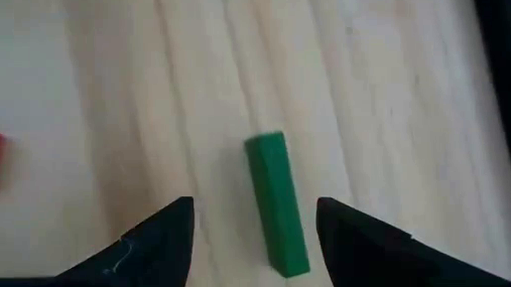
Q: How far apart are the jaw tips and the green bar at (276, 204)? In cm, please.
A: around 6 centimetres
